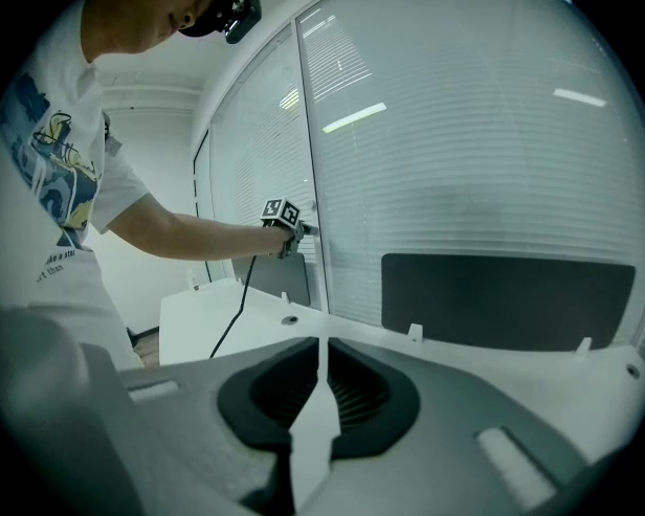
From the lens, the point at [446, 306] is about 13in away.
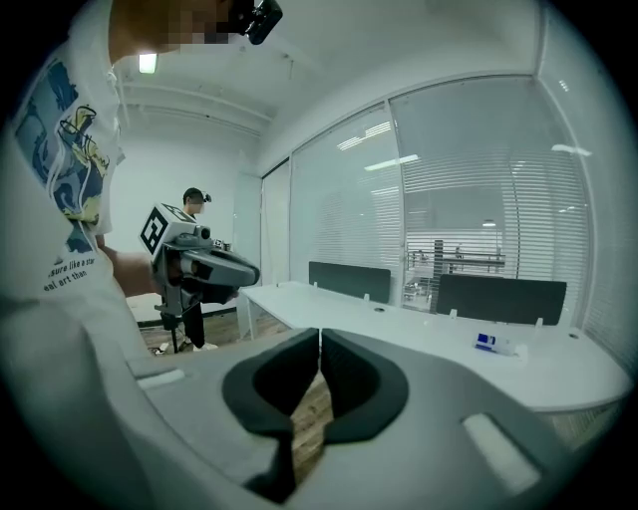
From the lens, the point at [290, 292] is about 51in away.
